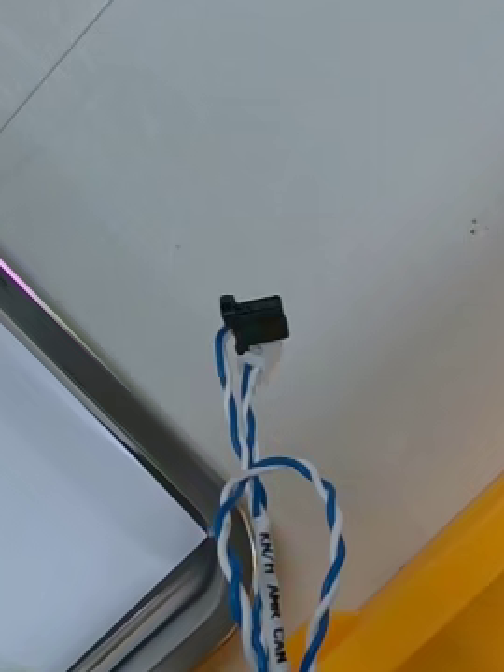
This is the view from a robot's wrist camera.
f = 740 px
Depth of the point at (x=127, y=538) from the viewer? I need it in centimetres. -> I'd say 26.4 centimetres.
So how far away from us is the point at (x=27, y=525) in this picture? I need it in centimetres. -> About 26.8 centimetres.
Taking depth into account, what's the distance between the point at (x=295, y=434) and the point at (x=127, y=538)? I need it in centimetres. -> They're about 7.2 centimetres apart.
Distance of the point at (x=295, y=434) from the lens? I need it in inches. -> It's about 10.4 inches away.
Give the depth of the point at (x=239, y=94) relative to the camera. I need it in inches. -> Around 10.3 inches.
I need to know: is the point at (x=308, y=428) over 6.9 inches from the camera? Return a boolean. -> True
